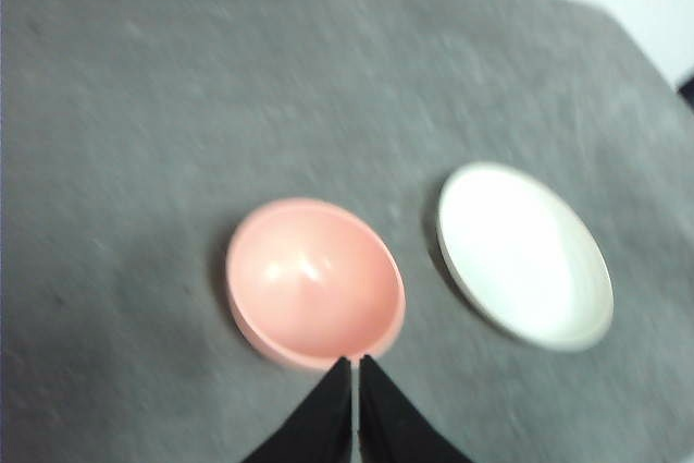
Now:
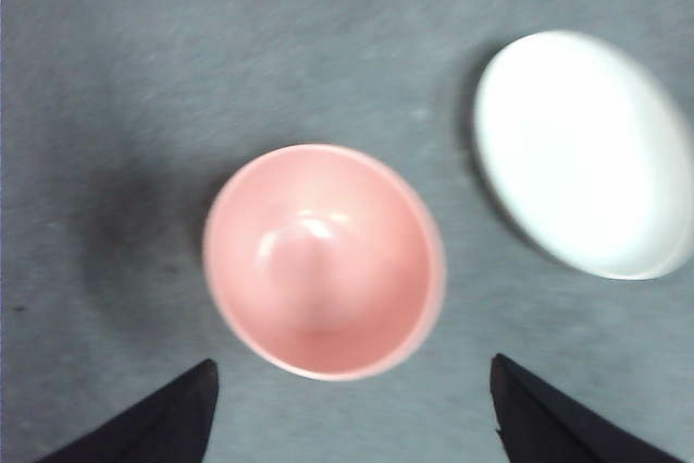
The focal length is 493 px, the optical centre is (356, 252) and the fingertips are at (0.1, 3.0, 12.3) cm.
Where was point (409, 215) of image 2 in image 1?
[383, 264]
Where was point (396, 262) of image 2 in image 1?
[368, 301]
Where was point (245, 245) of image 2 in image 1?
[256, 270]
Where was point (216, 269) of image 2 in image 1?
[234, 280]
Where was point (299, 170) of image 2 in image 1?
[304, 223]
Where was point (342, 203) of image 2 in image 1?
[331, 253]
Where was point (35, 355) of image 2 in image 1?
[64, 338]
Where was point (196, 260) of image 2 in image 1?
[208, 287]
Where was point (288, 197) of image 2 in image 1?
[291, 244]
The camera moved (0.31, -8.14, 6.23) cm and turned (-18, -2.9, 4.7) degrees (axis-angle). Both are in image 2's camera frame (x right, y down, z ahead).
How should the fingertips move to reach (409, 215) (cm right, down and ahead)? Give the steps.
Match in image 1: (383, 264)
Lens distortion: small
Corrected for the turn = (383, 264) rotated by (18, 2.9, -4.7) degrees = (404, 101)
Parallax in y = 101 - 215 = -114 px
Pixels from centre = 101 - 252 = -151 px
Depth = (focal length * move down - pixels from centre * move ahead) / parallax = (493 * (-8.14) - (-151) * 6.23) / (-114) = (-4013.02 - (-940.73)) / (-114) = -3072.29 / (-114) = 26.9 cm
Right of the camera = (x - centre x) * depth / focal length = (409 - 356) * 26.9 / 493 = 2.9 cm
Down from the camera = (y - centre y) * depth / focal length = (215 - 252) * 26.9 / 493 = -2.0 cm
Offset = (right, down, depth) - fingertips = (2.9, -2.0, 26.9) - (0.1, 3.0, 12.3) = (2.8, -5.0, 14.6) cm
Between the fingers? no
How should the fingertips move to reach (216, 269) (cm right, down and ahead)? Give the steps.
Match in image 1: (234, 280)
Lens distortion: small
Corrected for the turn = (234, 280) rotated by (18, 2.9, -4.7) degrees = (253, 132)
Parallax in y = 132 - 269 = -137 px
Pixels from centre = 132 - 252 = -120 px
Depth = (focal length * move down - pixels from centre * move ahead) / parallax = (493 * (-8.14) - (-120) * 6.23) / (-137) = (-4013.02 - (-747.6)) / (-137) = -3265.42 / (-137) = 23.8 cm
Right of the camera = (x - centre x) * depth / focal length = (216 - 356) * 23.8 / 493 = -6.8 cm
Down from the camera = (y - centre y) * depth / focal length = (269 - 252) * 23.8 / 493 = 0.8 cm
Offset = (right, down, depth) - fingertips = (-6.8, 0.8, 23.8) - (0.1, 3.0, 12.3) = (-6.9, -2.2, 11.5) cm
Between the fingers? no
